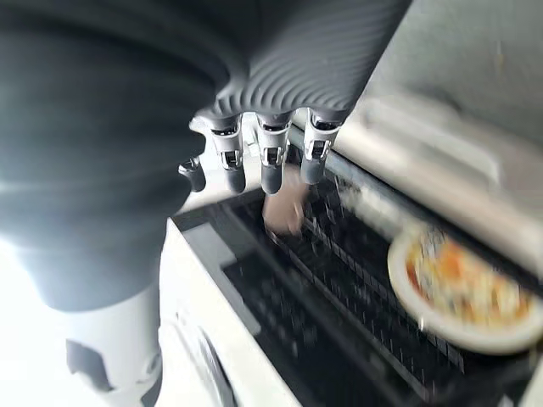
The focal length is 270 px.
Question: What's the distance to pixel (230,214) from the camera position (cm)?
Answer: Depth: 42.3 cm.

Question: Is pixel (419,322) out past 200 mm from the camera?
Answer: Yes.

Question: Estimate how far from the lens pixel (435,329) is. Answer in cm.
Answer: The camera is 35.3 cm from pixel (435,329).

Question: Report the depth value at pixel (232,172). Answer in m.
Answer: 0.186 m.

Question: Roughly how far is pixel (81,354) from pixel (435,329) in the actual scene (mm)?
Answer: Looks like 408 mm.

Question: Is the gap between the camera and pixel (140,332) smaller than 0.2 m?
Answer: Yes.

